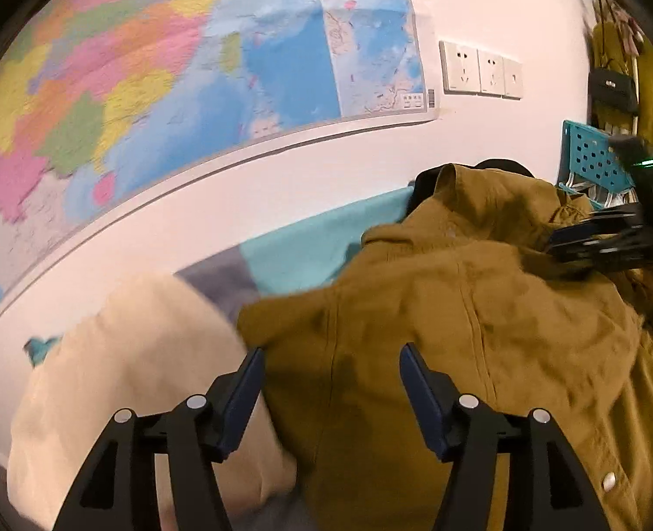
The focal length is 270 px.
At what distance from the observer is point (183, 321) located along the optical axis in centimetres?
19.7

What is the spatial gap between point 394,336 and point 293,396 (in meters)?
0.079

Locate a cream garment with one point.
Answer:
(126, 374)

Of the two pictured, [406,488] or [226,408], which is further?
[406,488]

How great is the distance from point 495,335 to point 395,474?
4.60 inches

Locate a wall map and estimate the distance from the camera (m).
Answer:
[178,91], 0.192 m

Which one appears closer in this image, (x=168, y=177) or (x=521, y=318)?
(x=521, y=318)

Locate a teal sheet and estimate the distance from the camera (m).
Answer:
[313, 252], 0.330 m

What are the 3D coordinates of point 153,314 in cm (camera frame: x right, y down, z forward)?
(-15.1, 4.0, 19.6)

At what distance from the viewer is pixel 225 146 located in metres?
0.246

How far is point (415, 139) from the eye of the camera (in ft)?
1.098

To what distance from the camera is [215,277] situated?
29.5 cm

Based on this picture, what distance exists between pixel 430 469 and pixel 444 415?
88 millimetres

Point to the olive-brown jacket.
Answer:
[482, 331]

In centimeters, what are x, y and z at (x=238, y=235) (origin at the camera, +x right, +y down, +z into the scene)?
(-10.5, -3.6, 30.6)

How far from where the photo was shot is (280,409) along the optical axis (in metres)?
0.160

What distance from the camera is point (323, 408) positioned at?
0.153m

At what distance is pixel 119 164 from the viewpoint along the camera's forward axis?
19.9cm

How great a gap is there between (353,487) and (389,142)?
364 mm

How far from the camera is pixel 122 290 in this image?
21.9 centimetres

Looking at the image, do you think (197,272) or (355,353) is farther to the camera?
(197,272)
